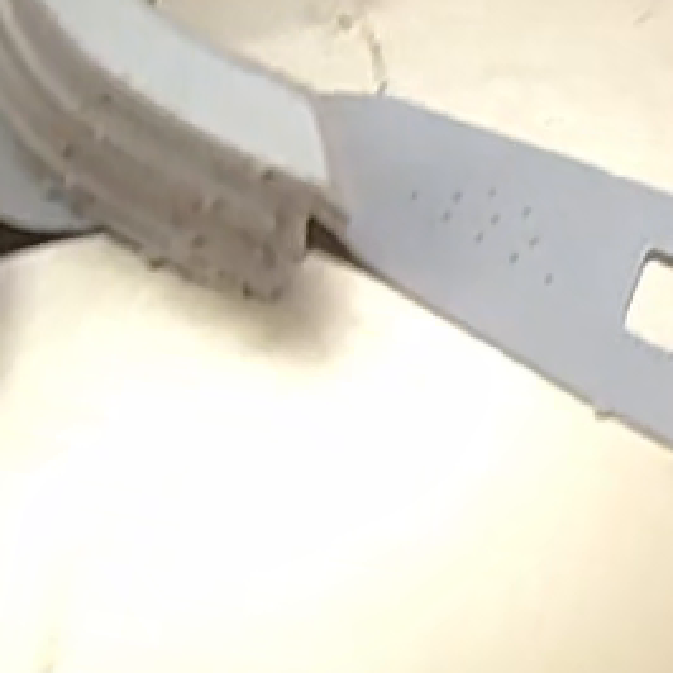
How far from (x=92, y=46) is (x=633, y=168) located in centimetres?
12.4

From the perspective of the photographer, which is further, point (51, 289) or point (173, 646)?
point (51, 289)

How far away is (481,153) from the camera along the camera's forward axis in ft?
1.054

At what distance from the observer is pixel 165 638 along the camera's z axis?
27.2 centimetres

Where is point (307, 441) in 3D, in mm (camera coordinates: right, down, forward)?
(-6, 21, 291)

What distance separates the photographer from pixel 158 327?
29.8cm

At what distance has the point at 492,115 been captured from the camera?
1.075 feet

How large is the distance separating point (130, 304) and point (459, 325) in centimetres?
7.0

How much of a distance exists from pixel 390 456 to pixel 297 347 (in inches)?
1.20

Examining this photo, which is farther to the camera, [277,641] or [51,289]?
[51,289]

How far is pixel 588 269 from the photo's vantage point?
0.308 meters

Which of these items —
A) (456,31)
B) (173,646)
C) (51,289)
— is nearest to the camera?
(173,646)

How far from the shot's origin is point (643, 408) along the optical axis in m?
0.292

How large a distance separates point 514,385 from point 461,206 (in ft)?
0.149

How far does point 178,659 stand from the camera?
271 millimetres

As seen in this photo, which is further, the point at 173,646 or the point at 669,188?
the point at 669,188

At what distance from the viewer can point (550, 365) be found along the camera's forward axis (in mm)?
297

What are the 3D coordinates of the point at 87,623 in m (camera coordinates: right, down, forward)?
(-0.047, 0.054, 0.271)

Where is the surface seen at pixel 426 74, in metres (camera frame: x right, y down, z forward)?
(0.021, -0.061, 0.333)

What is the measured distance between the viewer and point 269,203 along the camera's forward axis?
28.2 cm

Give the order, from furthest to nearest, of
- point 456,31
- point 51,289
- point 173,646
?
1. point 456,31
2. point 51,289
3. point 173,646

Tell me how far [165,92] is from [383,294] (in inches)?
2.48

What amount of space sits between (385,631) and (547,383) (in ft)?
0.200
